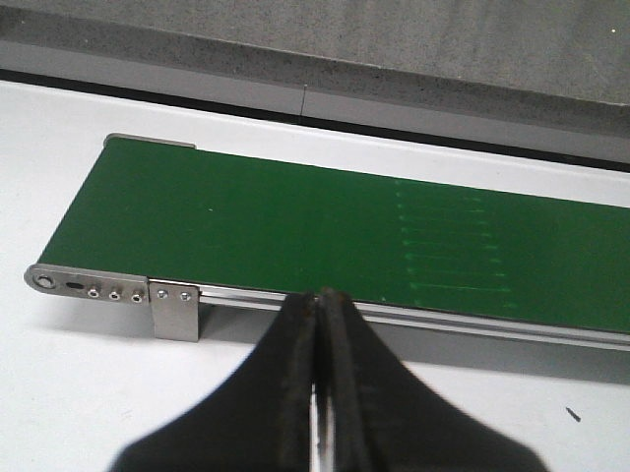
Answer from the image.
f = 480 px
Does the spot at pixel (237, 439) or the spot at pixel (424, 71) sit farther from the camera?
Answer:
The spot at pixel (424, 71).
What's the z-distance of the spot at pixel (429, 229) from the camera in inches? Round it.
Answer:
16 inches.
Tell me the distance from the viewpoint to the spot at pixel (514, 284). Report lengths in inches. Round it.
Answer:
15 inches.
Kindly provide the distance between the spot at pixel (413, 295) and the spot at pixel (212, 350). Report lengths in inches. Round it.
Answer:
6 inches.
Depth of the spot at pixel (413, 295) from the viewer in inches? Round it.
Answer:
14 inches.
